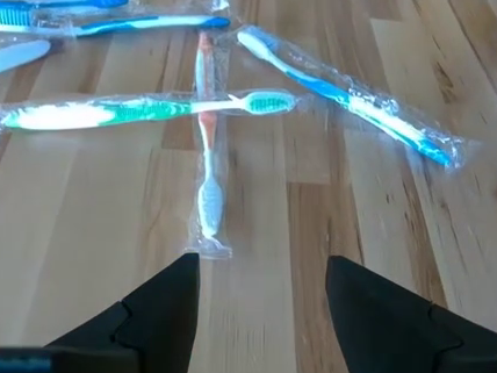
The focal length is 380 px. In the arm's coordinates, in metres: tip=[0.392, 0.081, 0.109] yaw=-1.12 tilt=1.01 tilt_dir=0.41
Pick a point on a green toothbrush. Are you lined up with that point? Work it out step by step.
Green toothbrush: at (139, 109)
Spot straight below the gripper: (238, 369)
Error right in the picture ≈ -0.065 m
Error up in the picture ≈ 0.148 m
Picture right, in the arm's axes = (cos(yaw), sin(yaw)) = (cos(-1.12), sin(-1.12)) = (0.436, -0.900)
Picture up, in the arm's axes = (-sin(yaw), cos(yaw)) = (0.900, 0.436)
Move = error right · picture right + error up · picture up = -0.065 · (0.436, -0.900) + 0.148 · (0.900, 0.436) = (0.105, 0.123) m
Goal = tip + move = (0.392, 0.081) + (0.105, 0.123) = (0.497, 0.204) m
Length of the move = √(0.105² + 0.123²) = 0.162 m
Lined up (within 0.02 m)? 0.162 ≥ 0.02, so no
